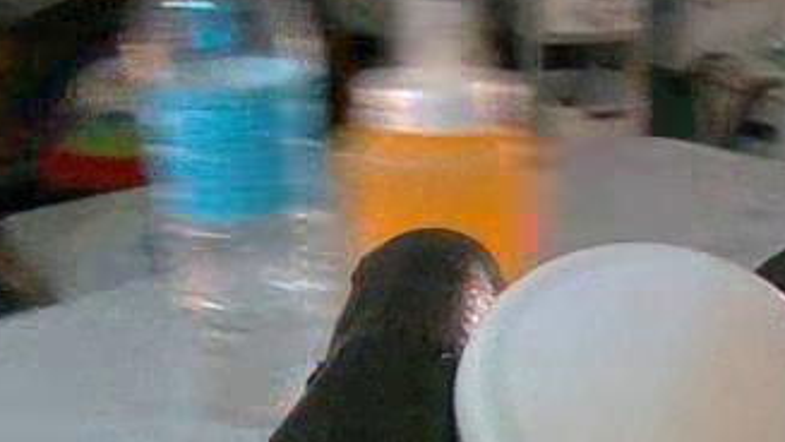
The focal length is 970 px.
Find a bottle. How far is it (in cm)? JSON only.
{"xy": [219, 46], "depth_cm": 35.0}
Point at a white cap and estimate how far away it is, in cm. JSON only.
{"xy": [651, 402], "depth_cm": 6.5}
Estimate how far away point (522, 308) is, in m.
0.07
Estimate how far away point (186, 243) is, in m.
0.38
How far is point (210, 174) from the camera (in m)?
0.36
